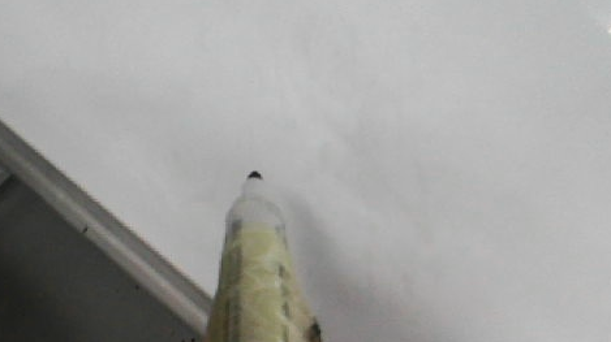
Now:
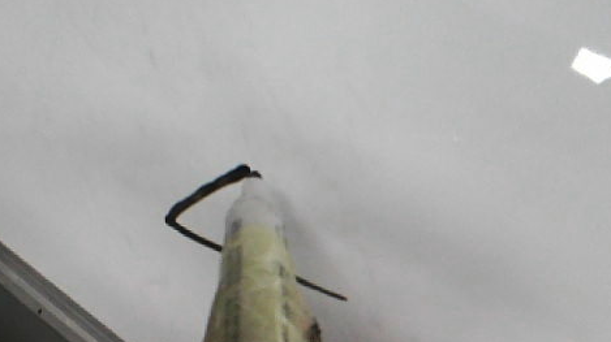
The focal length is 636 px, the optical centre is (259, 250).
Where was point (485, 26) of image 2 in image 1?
out of view
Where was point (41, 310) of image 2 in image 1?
[86, 228]
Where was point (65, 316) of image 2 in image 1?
[110, 234]
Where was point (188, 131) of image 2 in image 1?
[243, 46]
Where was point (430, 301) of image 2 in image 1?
[478, 215]
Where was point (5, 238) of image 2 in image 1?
[52, 157]
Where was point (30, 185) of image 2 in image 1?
[80, 102]
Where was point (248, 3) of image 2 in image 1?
out of view
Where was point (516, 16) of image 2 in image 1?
out of view
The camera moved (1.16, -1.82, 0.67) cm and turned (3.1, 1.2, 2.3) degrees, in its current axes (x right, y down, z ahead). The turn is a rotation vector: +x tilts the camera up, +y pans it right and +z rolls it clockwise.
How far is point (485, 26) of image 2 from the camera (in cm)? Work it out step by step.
Same point in image 1: out of view, so can't triangulate
Depth ≈ 16.4 cm
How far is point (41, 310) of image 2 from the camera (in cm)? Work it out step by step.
Same point in image 1: (86, 228)
Lens distortion: small
Without the rotation = (86, 228) rotated by (-3.1, -1.2, -2.3) degrees = (72, 270)
Disparity in y = 270 - 310 = -40 px
Pixels from centre = 270 - 250 = 20 px
Depth = (focal length * move down - pixels from centre * move ahead) / disparity = (636 * (-1.82) - 20 * 0.67) / (-40) = (-1157.52 - 13.4) / (-40) = -1170.92 / (-40) = 29.3 cm
